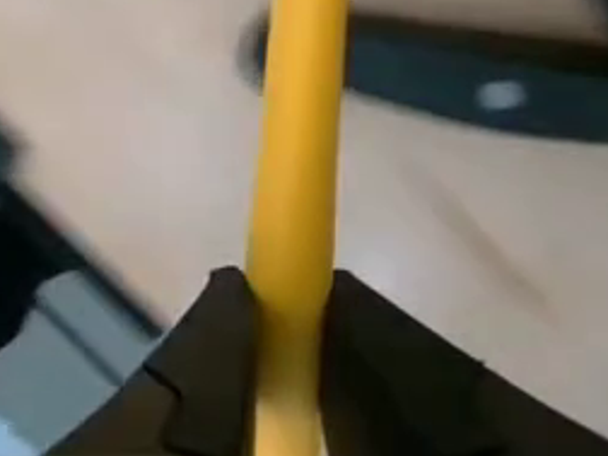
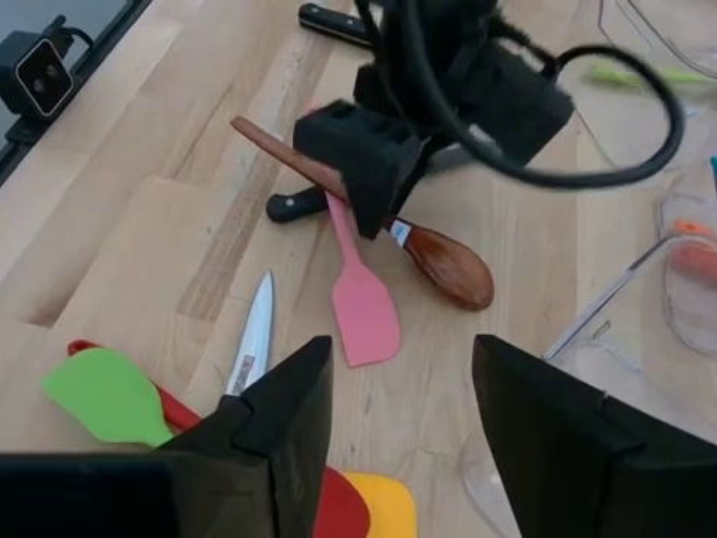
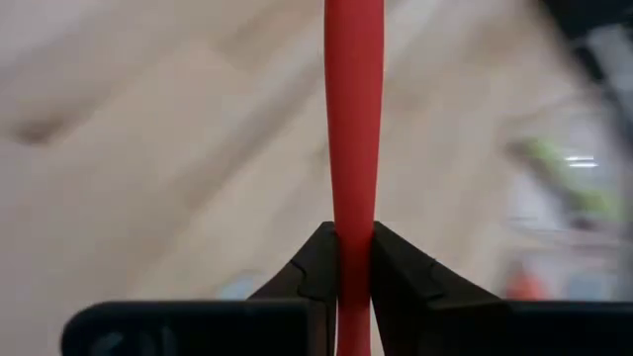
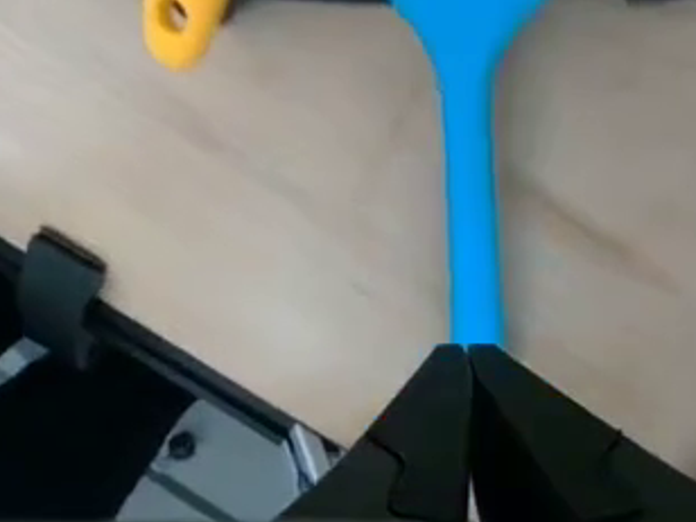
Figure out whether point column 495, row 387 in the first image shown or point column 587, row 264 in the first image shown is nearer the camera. Closer: point column 495, row 387 in the first image shown
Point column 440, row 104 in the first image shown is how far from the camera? It's 6.2 inches away.
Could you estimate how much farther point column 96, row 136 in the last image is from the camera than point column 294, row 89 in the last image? 1.3 inches, approximately.
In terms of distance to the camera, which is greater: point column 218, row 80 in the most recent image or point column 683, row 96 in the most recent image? Point column 218, row 80 in the most recent image, it's more distant.
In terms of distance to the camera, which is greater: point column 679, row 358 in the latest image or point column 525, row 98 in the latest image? Point column 679, row 358 in the latest image is the more distant one.
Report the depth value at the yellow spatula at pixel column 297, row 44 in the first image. Roughly 3.2 inches from the viewpoint.
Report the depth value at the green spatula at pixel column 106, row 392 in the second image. Looks like 10.1 inches.
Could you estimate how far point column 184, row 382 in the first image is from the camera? About 2.8 inches from the camera.
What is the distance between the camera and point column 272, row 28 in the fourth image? The depth is 6.7 inches.
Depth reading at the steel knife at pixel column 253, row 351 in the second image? Close to 11.8 inches.
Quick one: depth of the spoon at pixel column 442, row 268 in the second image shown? Looks like 12.8 inches.
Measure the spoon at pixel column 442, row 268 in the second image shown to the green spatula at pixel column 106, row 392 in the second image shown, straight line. About 8.4 inches.
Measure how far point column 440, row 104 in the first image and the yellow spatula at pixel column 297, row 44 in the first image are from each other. Straight line: 3.2 inches.
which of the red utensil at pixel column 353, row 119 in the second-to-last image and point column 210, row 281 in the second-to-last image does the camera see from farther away That would be point column 210, row 281 in the second-to-last image.
